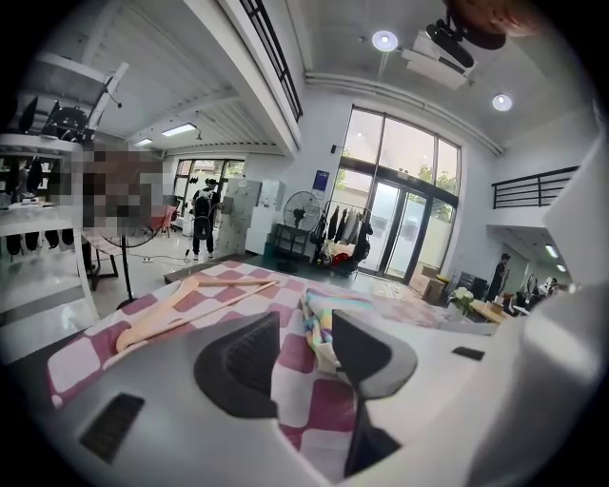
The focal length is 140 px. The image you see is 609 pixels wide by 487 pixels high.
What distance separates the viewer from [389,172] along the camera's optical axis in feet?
10.151

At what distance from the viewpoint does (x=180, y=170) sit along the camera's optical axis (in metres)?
4.032

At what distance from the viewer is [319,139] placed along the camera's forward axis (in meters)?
3.043

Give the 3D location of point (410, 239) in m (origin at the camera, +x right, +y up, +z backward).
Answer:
(2.714, 0.086, -3.239)

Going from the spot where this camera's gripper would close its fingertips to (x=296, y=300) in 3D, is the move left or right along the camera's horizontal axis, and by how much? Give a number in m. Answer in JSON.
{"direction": "left", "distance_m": 0.035}

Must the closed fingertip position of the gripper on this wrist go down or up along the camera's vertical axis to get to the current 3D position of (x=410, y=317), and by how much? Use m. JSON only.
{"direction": "down", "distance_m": 0.213}

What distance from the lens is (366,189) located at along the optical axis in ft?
10.752

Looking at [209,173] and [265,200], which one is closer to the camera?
[265,200]

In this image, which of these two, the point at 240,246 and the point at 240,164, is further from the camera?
the point at 240,164

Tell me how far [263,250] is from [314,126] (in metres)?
3.292

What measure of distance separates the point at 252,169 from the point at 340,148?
2.249 metres

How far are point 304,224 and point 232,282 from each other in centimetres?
255.5

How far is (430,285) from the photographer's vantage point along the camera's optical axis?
8.068 ft

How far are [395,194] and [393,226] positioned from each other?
2.726 ft

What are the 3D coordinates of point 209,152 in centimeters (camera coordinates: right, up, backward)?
(-293.9, 276.9, -351.1)

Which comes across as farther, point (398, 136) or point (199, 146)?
point (199, 146)

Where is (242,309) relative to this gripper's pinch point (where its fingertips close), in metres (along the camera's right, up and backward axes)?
(-0.155, -0.103, -0.190)

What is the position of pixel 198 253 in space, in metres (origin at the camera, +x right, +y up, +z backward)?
(-2.249, -0.231, -2.612)

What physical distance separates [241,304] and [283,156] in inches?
146.09

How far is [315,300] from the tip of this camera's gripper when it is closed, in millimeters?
245

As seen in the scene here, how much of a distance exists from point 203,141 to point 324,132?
11.184ft

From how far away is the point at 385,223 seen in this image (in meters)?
3.314

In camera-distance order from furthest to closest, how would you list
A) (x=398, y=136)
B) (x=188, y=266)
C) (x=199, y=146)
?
(x=199, y=146) → (x=398, y=136) → (x=188, y=266)

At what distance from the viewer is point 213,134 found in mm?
2748

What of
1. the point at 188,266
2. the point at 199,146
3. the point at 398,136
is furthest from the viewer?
the point at 199,146

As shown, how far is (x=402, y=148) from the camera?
2980mm

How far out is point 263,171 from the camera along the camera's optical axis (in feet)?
10.949
